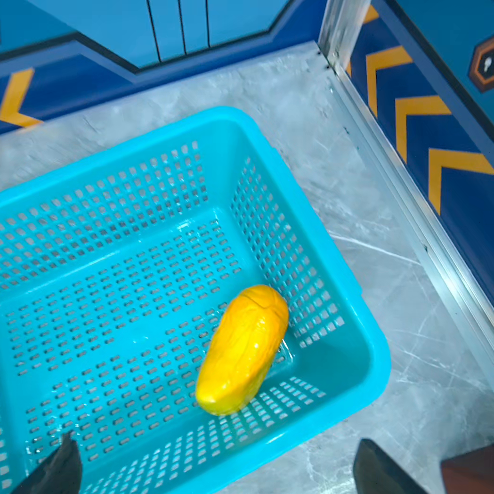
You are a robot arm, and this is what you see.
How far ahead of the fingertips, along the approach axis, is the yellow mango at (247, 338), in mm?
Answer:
Estimated 159 mm.
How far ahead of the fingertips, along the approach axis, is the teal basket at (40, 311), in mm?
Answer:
Estimated 227 mm.
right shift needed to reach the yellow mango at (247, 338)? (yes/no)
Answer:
yes
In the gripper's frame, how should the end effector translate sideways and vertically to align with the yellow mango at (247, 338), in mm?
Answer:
To line the gripper up with the yellow mango at (247, 338) in its own frame, it should move 24 mm to the right and 78 mm down.
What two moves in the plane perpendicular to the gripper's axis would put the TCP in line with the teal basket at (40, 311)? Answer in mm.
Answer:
To line the gripper up with the teal basket at (40, 311) in its own frame, it should move 194 mm to the left and 96 mm down.
